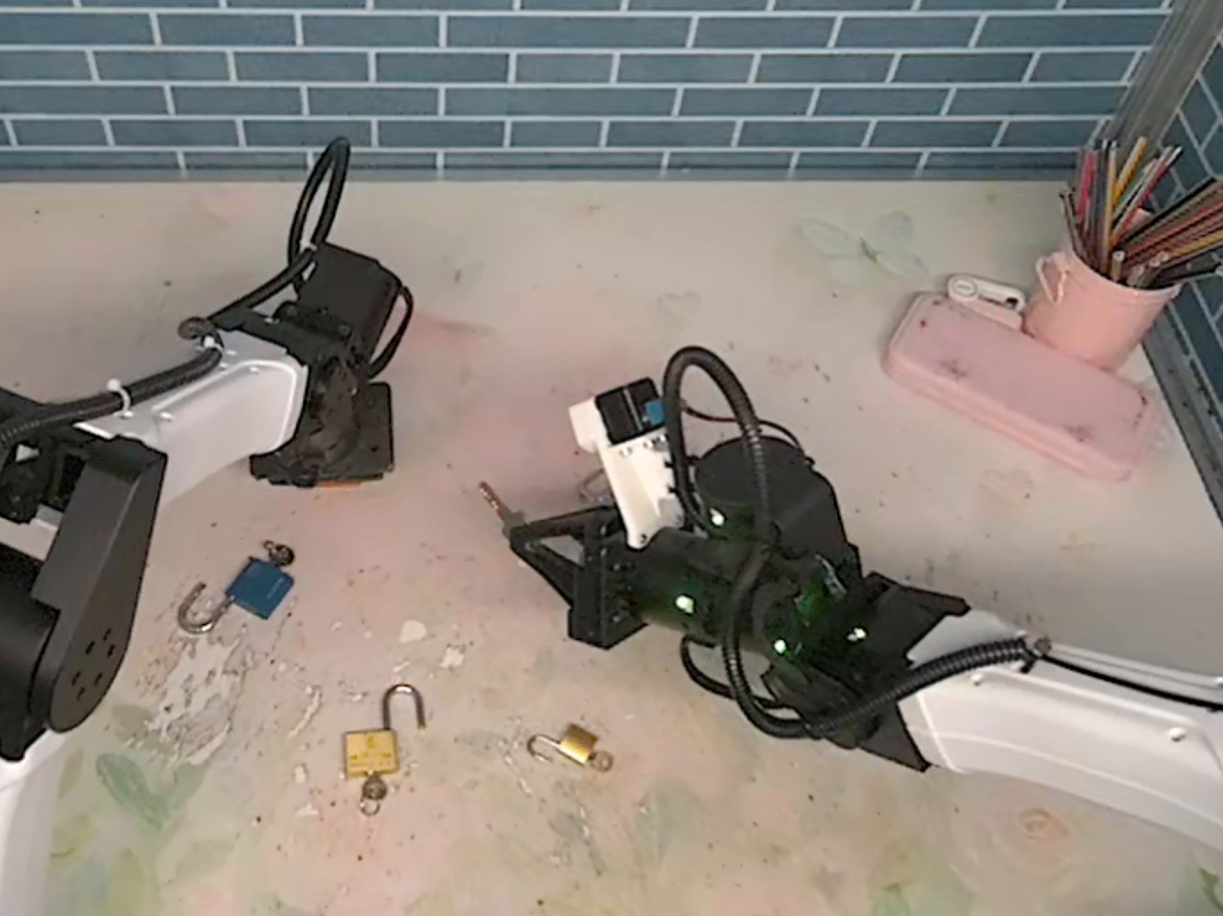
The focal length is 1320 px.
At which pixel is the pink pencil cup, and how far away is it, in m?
(1109, 325), 1.059 m
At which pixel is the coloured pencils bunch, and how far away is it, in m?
(1128, 208), 1.052 m
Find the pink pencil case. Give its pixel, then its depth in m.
(992, 370), 1.080 m
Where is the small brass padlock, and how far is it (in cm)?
(580, 744), 89.2 cm
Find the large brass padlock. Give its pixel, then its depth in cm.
(366, 751), 89.0 cm
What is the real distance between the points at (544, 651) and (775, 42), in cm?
56.7
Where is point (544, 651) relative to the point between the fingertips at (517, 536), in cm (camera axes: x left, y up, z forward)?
-2.5, -9.9, 9.6
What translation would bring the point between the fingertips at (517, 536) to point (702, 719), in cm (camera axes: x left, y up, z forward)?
-13.1, -13.7, 6.4
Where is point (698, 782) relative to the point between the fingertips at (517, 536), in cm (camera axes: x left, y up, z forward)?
-12.3, -17.0, 3.6
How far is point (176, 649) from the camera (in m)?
0.94
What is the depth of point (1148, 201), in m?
1.04
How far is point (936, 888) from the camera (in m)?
0.84
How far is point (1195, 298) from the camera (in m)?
1.16
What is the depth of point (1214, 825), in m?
0.50
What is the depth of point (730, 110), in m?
1.22
